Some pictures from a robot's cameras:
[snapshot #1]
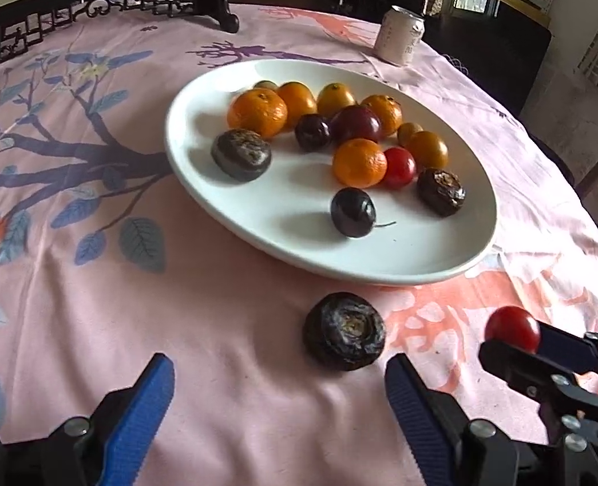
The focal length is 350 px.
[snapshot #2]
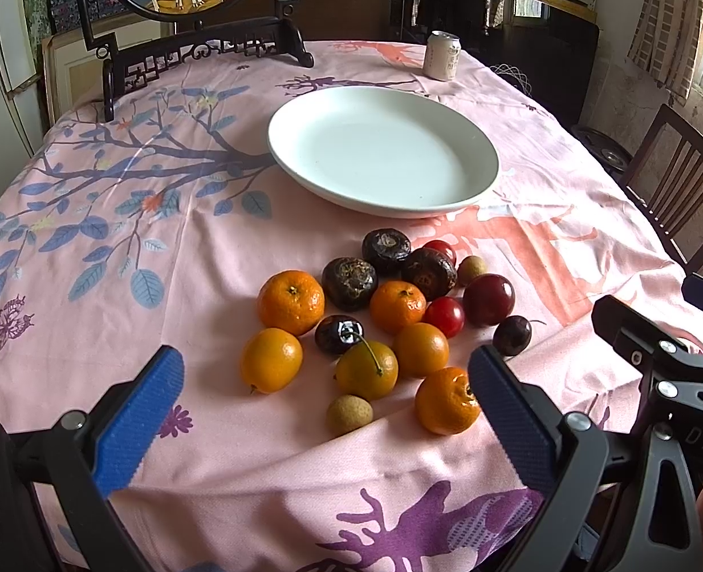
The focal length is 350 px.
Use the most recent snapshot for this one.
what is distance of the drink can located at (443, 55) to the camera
approx. 52.4 cm
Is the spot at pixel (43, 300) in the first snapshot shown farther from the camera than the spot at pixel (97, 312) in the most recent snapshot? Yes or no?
no
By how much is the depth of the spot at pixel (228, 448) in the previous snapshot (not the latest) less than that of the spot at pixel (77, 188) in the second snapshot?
18.0 cm
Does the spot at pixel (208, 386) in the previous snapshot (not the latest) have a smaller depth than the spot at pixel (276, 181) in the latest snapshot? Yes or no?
yes
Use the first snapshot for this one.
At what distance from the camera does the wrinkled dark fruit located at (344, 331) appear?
approx. 16.3 cm
